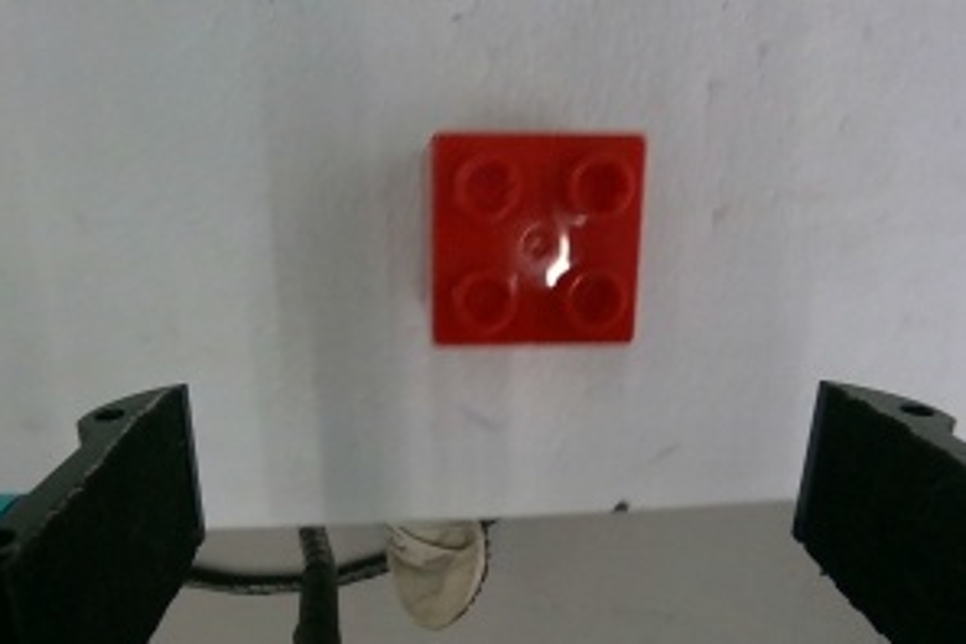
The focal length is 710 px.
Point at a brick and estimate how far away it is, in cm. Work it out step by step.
Location: (535, 239)
Edge pixels: (538, 134), (538, 343)
Size in pixels = 343 - 134 = 209 px
Physical size: about 3.1 cm
Depth = focal length * physical size / size in pixels = 710 * 3.1 / 209 = 10.5 cm
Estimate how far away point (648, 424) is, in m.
0.158
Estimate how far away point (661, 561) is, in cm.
72.1
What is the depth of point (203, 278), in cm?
14.5
